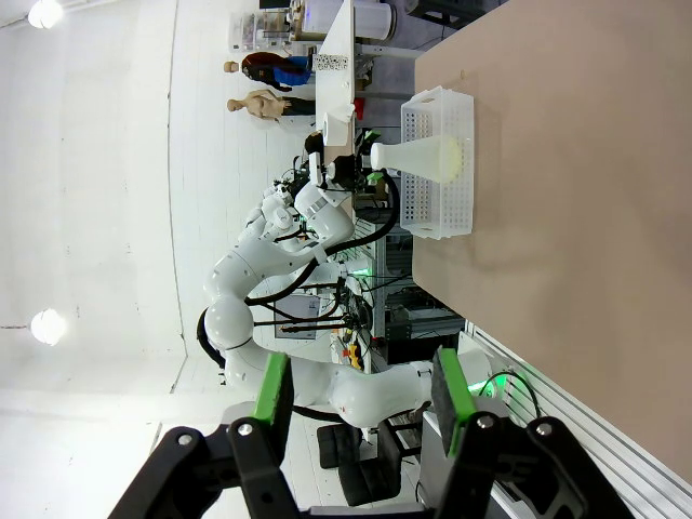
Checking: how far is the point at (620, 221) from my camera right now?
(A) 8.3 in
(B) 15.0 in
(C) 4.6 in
(B) 15.0 in
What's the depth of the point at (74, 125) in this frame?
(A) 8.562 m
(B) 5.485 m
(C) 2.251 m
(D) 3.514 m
(D) 3.514 m
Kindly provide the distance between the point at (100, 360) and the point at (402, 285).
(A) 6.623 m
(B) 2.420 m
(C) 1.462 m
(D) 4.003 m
(D) 4.003 m
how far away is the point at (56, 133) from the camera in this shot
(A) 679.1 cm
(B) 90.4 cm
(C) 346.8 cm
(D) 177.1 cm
(C) 346.8 cm
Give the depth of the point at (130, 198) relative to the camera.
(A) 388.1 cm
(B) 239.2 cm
(A) 388.1 cm
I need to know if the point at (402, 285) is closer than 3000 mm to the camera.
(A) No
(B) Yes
(B) Yes
